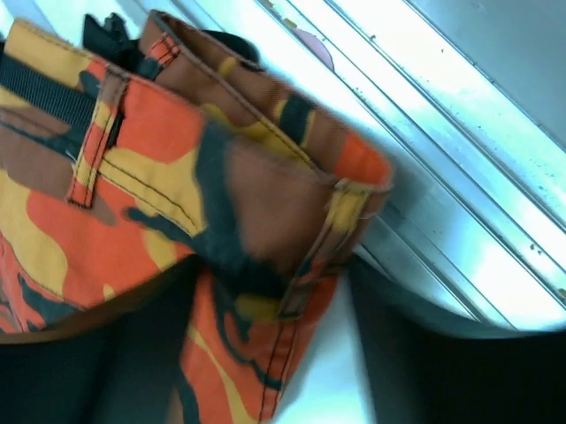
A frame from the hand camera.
Taking depth into account, what's the distance between the surface at [399, 388] and the surface at [130, 112]?
around 128 mm
how far the surface at [95, 268] from the surface at [428, 117]
around 156 mm
Need depth of the surface at [95, 268] from the camera.
around 158 mm
How far is the surface at [343, 326] from me, looking through this camera?
around 172 mm
How far is the surface at [343, 326] from the surface at [113, 281]?
around 110 mm
